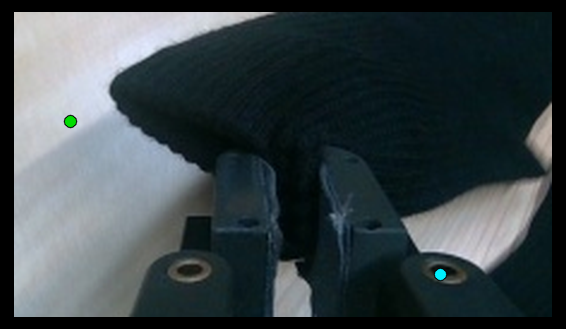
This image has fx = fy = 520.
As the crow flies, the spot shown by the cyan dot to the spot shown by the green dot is 4.6 inches.
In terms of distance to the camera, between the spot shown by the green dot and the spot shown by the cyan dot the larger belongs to the spot shown by the green dot.
